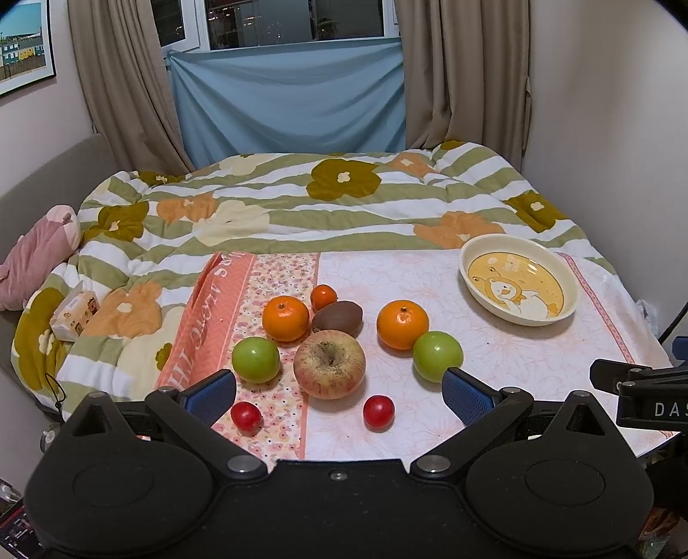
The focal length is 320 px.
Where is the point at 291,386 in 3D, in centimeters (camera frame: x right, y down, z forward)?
(-5.3, 9.8, 35.0)

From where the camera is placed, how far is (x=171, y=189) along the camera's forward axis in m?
1.164

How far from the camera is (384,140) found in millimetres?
1515

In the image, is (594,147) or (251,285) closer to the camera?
(251,285)

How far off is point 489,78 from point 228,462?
1.645m

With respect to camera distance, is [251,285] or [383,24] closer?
[251,285]

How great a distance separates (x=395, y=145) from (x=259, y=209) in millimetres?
932

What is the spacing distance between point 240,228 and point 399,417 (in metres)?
0.781

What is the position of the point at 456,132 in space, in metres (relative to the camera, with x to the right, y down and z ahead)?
(0.512, -0.732, 1.207)

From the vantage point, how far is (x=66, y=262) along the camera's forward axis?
0.747 m

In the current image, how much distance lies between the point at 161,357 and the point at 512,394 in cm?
69.8

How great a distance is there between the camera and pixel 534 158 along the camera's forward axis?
49.47 inches

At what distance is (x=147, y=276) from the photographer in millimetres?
836

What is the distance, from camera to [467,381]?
12.1 centimetres

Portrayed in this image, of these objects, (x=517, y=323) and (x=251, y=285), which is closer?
(x=517, y=323)

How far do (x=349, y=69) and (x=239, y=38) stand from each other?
0.573 metres

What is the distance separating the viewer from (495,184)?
107.3 cm

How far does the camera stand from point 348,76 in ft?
4.198

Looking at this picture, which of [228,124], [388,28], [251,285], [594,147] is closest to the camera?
[251,285]

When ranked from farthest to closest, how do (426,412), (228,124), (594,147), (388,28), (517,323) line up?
1. (228,124)
2. (388,28)
3. (594,147)
4. (517,323)
5. (426,412)

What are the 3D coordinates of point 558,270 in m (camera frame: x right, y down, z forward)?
(0.358, -0.048, 0.434)

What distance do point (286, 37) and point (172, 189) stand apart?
90.9cm

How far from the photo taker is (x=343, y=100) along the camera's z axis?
136.5 centimetres
